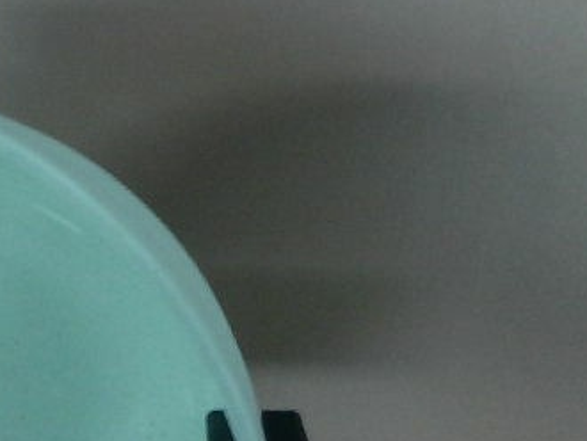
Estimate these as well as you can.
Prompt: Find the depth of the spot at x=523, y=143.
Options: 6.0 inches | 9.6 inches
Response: 9.6 inches

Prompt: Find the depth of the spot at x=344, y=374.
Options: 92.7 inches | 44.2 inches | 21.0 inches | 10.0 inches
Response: 10.0 inches

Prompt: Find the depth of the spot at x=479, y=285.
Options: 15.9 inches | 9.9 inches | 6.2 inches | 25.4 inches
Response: 9.9 inches

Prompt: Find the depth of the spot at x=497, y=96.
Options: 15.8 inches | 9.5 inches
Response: 9.5 inches

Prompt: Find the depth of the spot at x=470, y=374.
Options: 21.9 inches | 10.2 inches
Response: 10.2 inches

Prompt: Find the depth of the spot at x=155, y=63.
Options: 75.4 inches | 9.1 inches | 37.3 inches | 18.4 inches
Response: 9.1 inches

